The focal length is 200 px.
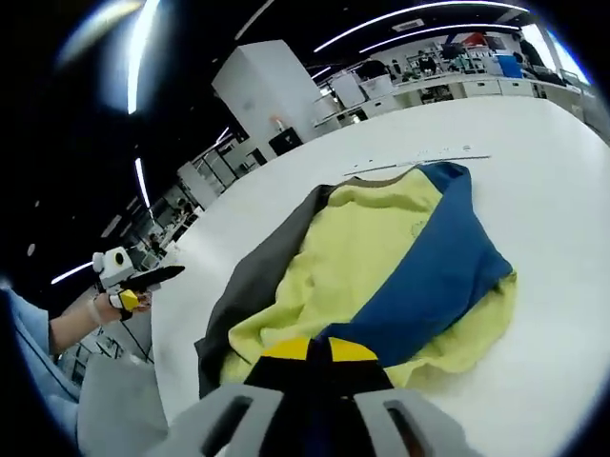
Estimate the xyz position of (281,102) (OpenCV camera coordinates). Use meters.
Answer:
(-0.457, -1.883, 2.170)

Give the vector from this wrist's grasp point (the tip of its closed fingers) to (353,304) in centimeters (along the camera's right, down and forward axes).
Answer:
(2.1, -0.3, 3.8)

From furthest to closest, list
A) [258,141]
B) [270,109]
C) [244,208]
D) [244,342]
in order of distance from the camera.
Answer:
[258,141] → [270,109] → [244,208] → [244,342]

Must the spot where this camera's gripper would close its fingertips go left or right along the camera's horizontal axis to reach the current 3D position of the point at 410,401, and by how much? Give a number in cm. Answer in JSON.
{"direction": "right", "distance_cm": 2.0}

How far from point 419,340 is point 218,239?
1.941 ft

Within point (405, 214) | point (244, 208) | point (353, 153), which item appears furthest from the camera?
point (244, 208)

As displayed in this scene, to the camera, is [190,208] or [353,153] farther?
[190,208]

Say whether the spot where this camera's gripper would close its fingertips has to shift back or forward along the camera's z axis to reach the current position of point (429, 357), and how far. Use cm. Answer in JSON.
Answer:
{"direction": "back", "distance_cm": 2.5}

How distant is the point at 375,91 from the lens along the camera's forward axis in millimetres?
1665

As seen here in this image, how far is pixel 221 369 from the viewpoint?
0.167 meters

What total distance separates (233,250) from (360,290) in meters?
0.342

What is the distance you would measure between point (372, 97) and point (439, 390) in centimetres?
244.0

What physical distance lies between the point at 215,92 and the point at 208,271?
4.011 meters

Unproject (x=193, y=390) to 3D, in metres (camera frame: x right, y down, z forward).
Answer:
(-0.166, 0.201, 0.179)

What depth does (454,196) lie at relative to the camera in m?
0.167

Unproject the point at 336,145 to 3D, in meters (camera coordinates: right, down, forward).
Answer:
(0.074, -0.348, 0.649)

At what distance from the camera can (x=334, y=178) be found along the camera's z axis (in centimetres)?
41.0

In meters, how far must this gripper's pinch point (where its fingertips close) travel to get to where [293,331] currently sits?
0.037

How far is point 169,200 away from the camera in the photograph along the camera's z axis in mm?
4713

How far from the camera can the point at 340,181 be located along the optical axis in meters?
0.385

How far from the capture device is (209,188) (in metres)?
5.207

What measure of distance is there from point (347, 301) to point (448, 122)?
505 millimetres

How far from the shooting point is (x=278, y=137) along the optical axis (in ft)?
7.988

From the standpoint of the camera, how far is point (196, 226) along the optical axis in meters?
1.138

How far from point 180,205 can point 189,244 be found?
16.729 feet

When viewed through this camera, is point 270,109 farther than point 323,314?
Yes

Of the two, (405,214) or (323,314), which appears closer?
(323,314)
